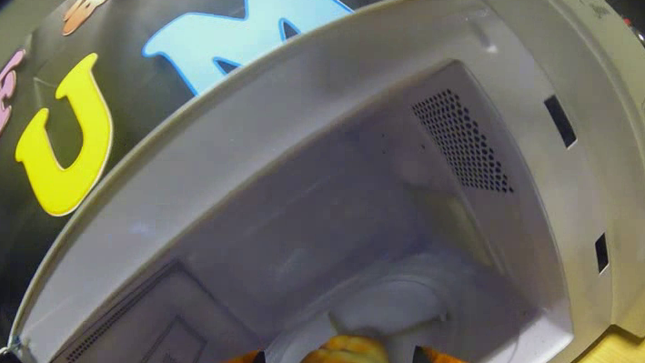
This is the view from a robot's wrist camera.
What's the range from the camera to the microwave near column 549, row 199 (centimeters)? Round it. 10 cm
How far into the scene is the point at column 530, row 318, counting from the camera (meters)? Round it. 0.14 m
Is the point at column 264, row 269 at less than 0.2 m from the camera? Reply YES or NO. NO
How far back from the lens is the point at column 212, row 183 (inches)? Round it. 3 in
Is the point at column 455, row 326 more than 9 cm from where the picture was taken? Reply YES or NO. YES
